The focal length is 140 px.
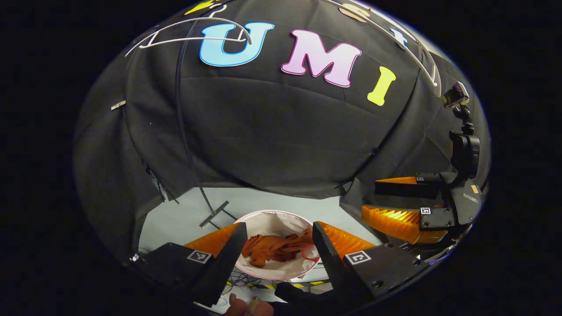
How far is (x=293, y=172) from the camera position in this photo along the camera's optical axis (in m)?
1.025

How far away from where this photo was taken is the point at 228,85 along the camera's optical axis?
20.38 inches

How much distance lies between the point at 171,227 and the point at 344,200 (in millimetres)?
1589

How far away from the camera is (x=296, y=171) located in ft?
3.352

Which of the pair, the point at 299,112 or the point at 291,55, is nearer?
the point at 291,55

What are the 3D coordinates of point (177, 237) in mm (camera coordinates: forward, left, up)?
(694, 794, -676)

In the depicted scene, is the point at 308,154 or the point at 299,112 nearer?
the point at 299,112

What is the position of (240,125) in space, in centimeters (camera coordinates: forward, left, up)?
(70.1, 21.1, 20.9)

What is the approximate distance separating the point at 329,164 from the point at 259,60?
867mm

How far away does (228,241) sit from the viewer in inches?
3.85

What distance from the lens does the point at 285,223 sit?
2.024 feet

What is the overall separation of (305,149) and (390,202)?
0.739 metres

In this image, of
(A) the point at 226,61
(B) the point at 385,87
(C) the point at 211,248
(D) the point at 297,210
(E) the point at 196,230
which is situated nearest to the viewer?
(C) the point at 211,248

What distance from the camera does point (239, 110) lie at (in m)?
0.628

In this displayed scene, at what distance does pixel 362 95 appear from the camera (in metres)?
0.566

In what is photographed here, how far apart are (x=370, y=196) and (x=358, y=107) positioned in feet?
2.593

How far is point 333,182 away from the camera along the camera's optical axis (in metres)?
1.176

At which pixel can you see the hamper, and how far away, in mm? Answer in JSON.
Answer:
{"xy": [281, 219], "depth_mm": 604}
